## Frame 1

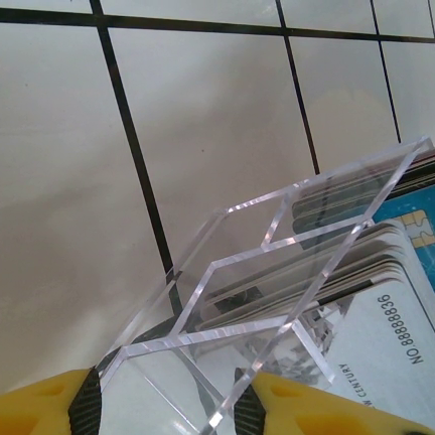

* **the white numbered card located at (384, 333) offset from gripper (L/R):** right 5.2 cm
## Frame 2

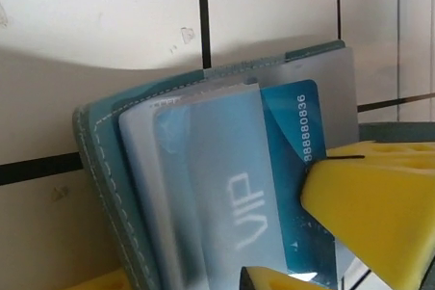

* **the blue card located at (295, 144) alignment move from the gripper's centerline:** right 2.9 cm, then up 2.2 cm
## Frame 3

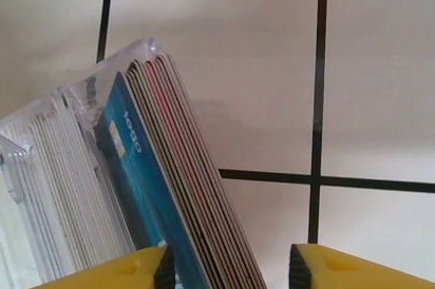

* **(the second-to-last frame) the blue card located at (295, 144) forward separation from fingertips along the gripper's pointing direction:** 3.3 cm
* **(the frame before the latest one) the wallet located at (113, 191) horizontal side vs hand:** left
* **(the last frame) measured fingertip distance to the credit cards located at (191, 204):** 1.7 cm
